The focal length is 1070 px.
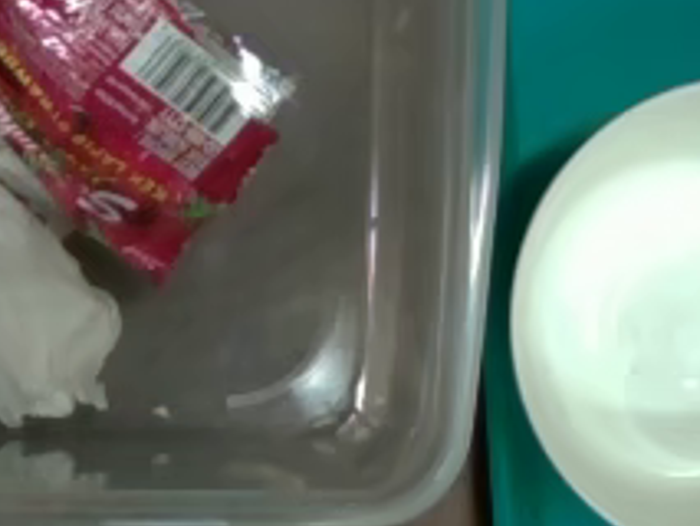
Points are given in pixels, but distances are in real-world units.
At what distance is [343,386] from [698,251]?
0.353ft

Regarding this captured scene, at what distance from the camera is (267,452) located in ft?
0.941

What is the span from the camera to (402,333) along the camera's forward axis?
0.293m

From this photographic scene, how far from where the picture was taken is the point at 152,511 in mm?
196

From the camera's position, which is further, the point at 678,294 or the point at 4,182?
the point at 678,294

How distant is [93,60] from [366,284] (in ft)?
0.295

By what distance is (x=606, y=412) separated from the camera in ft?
0.964

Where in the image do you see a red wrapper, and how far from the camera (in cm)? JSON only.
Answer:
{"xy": [37, 41], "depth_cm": 25.9}

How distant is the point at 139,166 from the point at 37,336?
0.048 m

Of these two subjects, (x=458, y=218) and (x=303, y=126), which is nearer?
(x=458, y=218)

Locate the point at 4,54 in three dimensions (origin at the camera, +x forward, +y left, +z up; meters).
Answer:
(0.258, 0.079, 0.047)

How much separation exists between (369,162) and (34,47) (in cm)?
9.2

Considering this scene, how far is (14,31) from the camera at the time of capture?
10.09 inches

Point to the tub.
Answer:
[24, 491]

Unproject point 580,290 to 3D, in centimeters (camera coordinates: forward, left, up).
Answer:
(29.6, -6.4, -0.8)

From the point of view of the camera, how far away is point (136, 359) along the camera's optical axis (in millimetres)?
290

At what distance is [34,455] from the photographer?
0.276 meters

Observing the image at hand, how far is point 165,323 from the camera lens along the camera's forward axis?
292 mm
